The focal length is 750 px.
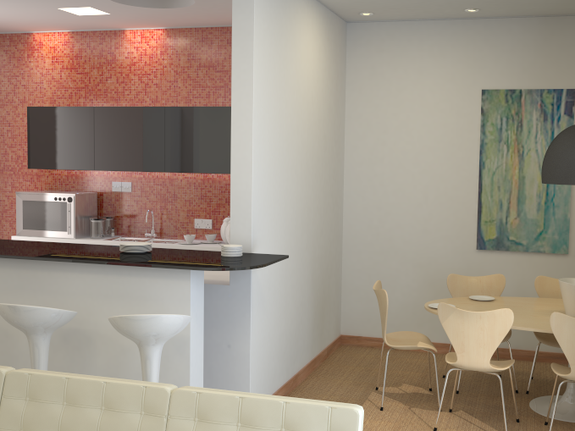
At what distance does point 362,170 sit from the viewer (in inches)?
289

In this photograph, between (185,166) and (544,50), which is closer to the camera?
(544,50)

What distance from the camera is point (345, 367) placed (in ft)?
22.0

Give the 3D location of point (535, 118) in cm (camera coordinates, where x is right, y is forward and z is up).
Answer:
(227, 676, 89)

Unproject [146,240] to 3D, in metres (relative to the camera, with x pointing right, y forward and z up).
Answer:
(-1.46, 7.88, -0.26)

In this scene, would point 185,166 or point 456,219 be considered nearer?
point 456,219

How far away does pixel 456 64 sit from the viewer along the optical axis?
6980 mm

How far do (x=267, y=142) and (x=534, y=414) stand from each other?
281cm

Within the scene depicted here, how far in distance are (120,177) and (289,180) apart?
3.02 metres

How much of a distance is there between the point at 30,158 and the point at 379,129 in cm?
374

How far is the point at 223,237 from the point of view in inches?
298

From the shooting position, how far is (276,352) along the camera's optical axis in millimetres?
5660

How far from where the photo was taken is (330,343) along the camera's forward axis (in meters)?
7.16

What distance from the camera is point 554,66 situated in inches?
264

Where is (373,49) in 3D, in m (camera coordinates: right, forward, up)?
(0.83, 7.22, 1.61)

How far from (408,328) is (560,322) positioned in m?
2.64

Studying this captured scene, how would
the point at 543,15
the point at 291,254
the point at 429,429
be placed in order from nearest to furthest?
the point at 429,429, the point at 291,254, the point at 543,15

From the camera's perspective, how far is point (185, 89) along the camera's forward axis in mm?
7882

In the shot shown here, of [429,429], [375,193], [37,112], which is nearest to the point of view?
[429,429]

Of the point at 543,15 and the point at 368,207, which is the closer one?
the point at 543,15

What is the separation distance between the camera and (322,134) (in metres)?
6.61

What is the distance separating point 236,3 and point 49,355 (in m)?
2.60

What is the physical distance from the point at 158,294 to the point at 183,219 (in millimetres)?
3413
